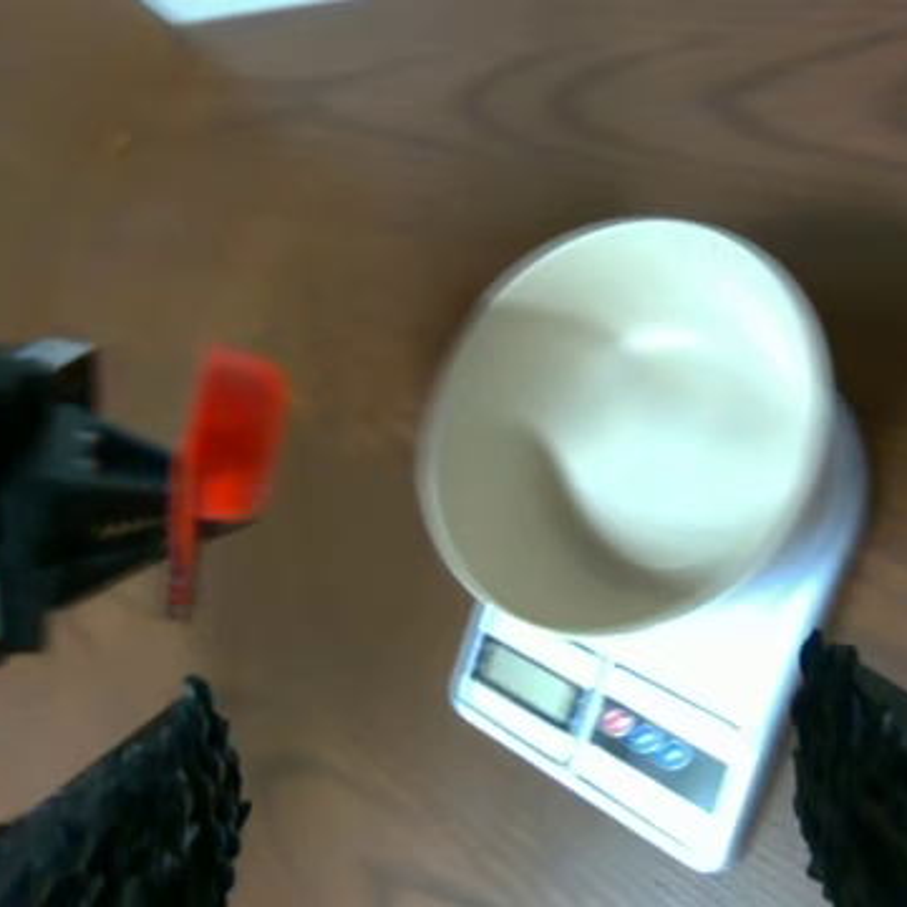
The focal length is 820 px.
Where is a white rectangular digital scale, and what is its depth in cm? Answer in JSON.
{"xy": [641, 714], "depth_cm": 35.6}
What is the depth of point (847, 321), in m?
0.372
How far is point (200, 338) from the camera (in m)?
0.687
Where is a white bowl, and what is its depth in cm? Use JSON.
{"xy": [626, 432], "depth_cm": 38.1}
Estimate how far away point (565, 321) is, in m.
0.370
